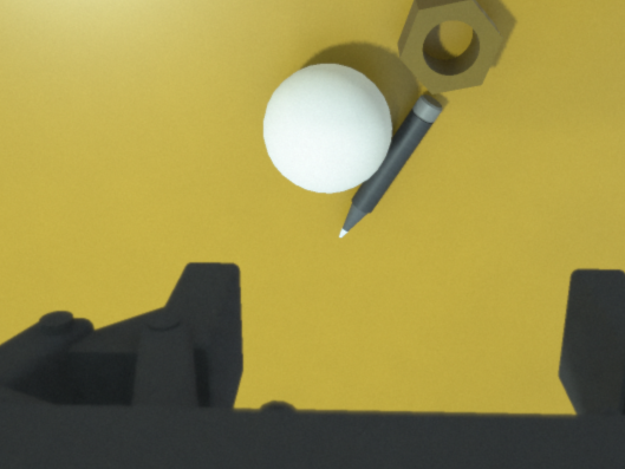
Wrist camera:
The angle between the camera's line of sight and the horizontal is 57°.
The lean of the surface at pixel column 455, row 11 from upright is 90°.
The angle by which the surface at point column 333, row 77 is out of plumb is 14°.
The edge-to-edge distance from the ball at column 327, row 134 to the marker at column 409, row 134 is 1 centimetre.
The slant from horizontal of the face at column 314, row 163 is 11°.
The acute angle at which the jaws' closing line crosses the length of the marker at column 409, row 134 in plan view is 61°.
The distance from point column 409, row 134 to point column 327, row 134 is 6 centimetres.
